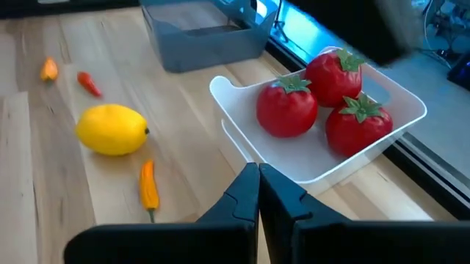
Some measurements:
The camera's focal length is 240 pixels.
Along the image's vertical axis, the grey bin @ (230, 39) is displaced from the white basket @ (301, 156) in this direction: up.
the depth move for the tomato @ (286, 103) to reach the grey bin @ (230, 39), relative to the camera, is farther
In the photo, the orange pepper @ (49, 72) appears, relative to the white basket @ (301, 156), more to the left.
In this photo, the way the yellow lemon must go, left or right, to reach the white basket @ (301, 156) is right.
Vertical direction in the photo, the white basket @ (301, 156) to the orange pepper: up.
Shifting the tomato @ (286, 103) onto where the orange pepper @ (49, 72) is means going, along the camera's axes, 307 millimeters to the left, 51 millimeters up and 72 millimeters forward.
